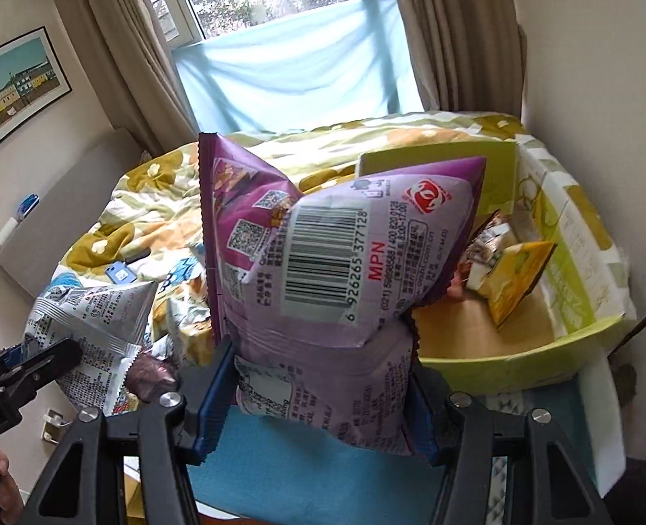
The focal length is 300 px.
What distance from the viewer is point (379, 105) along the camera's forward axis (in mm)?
1360

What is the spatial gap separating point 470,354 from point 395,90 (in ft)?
4.680

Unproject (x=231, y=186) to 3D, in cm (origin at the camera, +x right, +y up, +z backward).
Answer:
(-3.3, 2.8, -10.0)

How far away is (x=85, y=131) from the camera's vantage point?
107.6 cm

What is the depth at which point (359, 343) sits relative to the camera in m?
0.081

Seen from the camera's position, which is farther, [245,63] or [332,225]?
[245,63]

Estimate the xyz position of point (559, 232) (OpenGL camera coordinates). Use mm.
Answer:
(275, 36, -259)

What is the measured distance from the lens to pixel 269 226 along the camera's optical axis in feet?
0.288

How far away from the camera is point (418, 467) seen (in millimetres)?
222

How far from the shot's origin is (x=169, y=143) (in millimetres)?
1372

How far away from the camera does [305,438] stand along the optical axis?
27.4 cm

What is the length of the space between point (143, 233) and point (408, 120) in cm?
114.0

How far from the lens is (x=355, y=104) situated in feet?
4.431

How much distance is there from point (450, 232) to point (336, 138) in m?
1.072

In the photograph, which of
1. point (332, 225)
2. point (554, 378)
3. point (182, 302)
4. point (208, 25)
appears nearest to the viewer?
point (332, 225)

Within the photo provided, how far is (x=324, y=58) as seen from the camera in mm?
1188

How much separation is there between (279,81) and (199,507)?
1.608 meters

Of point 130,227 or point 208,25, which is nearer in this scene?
point 130,227

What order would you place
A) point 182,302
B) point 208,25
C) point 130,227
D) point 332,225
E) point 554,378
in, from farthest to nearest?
point 208,25, point 130,227, point 182,302, point 554,378, point 332,225

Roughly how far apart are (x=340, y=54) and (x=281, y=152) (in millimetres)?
635

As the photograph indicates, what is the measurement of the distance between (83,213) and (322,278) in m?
1.436

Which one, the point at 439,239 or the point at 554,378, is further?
the point at 554,378

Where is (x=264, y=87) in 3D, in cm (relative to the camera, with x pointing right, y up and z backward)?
(-29.6, 91.1, -131.8)
